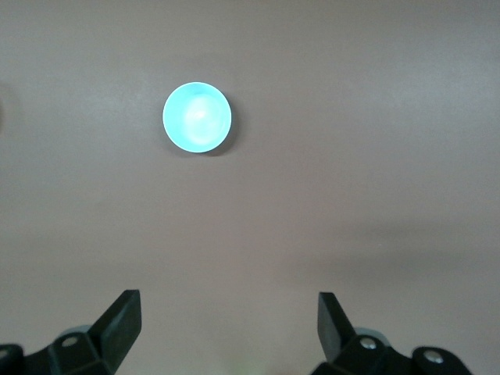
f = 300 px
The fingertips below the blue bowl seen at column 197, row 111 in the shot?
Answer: yes
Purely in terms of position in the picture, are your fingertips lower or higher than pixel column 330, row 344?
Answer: higher
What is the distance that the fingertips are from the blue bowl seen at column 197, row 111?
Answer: 449 millimetres
